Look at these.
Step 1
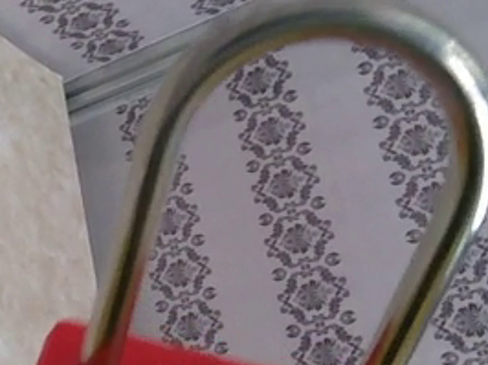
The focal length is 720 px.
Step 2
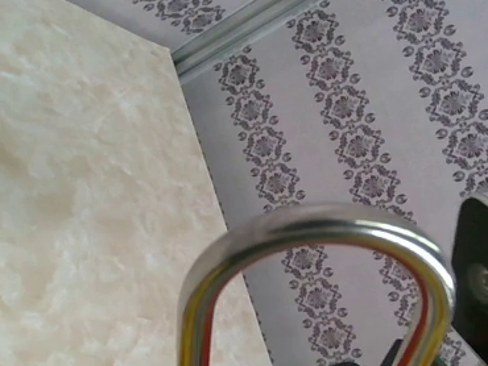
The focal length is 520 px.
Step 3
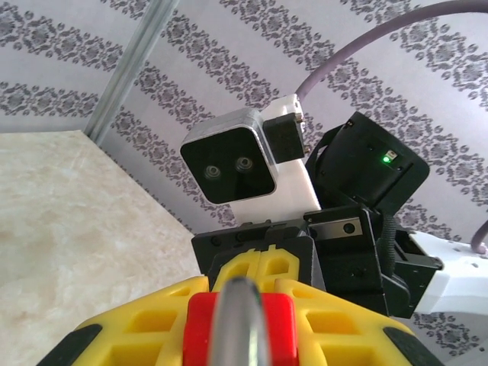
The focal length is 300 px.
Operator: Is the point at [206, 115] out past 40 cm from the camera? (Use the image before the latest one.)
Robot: yes
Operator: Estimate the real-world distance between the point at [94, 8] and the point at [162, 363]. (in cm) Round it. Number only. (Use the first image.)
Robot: 71
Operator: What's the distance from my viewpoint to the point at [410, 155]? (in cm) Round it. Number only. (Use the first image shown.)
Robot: 74
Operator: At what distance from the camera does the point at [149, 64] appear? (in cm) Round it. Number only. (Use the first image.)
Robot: 83
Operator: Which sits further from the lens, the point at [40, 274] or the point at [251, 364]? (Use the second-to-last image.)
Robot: point at [251, 364]
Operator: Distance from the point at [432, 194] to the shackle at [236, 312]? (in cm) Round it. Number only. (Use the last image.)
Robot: 67
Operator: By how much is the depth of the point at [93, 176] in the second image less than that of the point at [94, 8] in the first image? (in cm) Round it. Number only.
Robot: 20
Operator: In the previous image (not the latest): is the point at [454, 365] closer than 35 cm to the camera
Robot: no
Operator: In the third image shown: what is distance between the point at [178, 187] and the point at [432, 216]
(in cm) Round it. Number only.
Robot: 58
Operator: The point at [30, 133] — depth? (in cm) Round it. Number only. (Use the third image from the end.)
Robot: 71
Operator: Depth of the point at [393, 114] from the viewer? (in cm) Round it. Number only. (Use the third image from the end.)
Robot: 76
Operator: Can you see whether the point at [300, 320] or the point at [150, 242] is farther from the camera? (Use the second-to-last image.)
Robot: point at [300, 320]
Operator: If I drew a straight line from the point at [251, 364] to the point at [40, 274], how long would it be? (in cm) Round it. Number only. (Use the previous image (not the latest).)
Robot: 32
